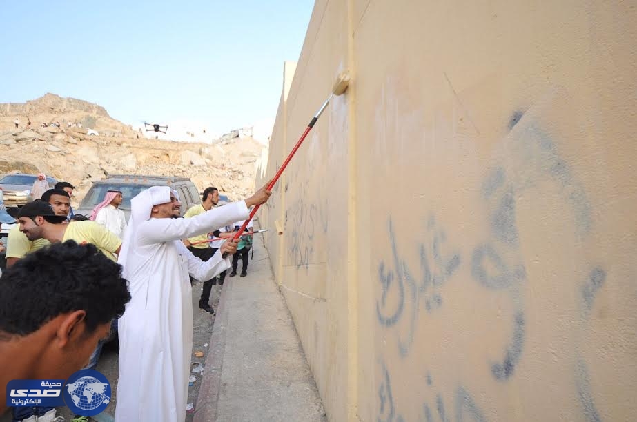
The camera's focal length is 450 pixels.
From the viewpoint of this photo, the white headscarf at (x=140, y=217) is 2938 millimetres away.
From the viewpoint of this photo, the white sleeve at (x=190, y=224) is 2914 millimetres away.
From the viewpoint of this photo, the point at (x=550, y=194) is 1515 millimetres away.
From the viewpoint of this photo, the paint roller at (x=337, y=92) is 3142 millimetres away.
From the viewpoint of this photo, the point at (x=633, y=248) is 1340 millimetres away.
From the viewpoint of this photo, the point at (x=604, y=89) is 1393 millimetres away.
